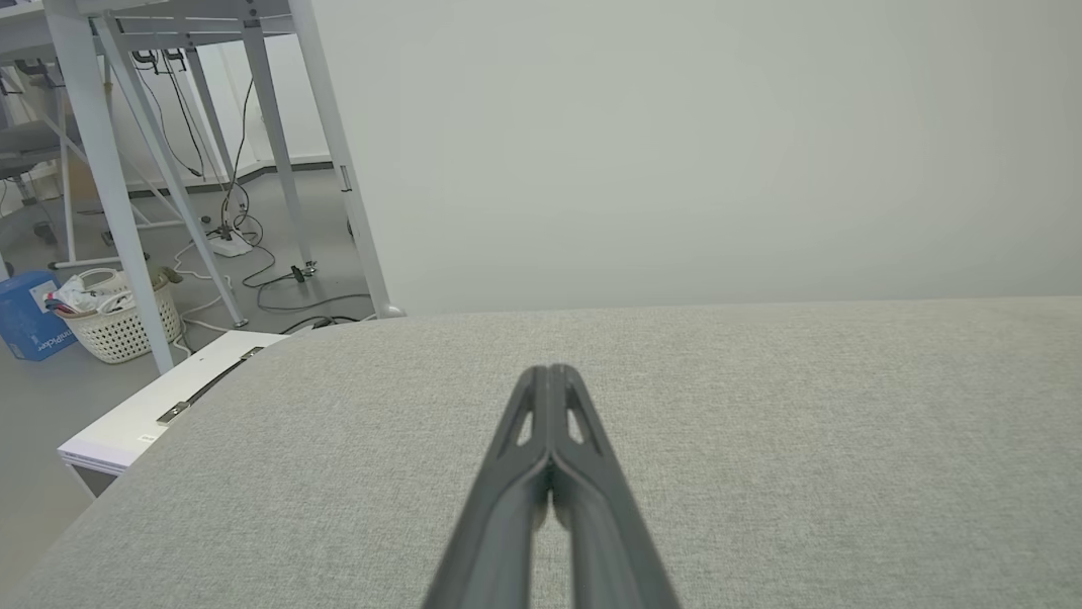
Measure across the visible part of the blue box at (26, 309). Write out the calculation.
Real size ≈ 22.1 cm
Edges: (11, 277), (48, 356)
Size in the image = sqrt((48 - 11)^2 + (356 - 277)^2) = 87 px
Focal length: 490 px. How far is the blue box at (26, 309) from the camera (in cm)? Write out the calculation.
Distance = focal length * real size / size in the image = 490 * 22.1 / 87 = 124.5 cm
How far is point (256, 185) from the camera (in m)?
2.66
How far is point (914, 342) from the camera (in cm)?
36.1
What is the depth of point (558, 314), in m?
0.46
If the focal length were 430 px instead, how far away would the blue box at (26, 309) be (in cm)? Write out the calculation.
Distance = focal length * real size / size in the image = 430 * 22.1 / 87 = 109.2 cm
